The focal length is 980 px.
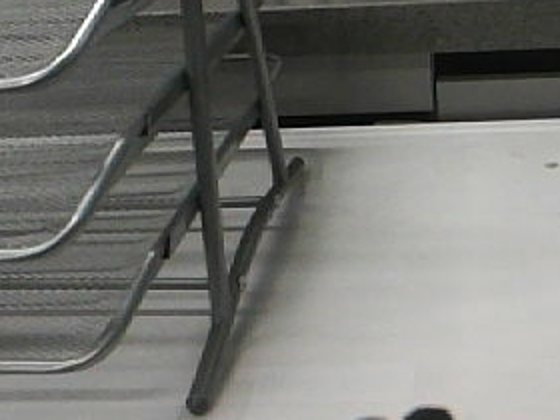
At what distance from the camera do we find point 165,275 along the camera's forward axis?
56.0 centimetres

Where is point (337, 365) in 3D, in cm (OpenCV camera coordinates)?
(2.7, 7.5, 47.2)

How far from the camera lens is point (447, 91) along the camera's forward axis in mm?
744

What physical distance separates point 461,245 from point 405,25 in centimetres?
21.9

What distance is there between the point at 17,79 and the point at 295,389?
185 mm

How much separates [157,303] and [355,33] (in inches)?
11.27

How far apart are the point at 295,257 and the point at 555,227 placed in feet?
0.511

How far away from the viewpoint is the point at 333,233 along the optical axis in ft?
1.965

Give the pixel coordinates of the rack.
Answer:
(61,125)

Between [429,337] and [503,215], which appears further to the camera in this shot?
[503,215]

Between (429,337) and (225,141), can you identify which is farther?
(225,141)

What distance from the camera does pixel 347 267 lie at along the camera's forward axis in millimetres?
559

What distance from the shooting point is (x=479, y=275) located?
0.534m

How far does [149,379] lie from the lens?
1.577ft

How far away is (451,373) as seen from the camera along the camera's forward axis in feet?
1.495

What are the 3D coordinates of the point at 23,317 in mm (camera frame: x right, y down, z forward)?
(-134, 57, 541)

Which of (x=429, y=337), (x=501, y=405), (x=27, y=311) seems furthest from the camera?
(x=27, y=311)

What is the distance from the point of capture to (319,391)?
45.6 cm
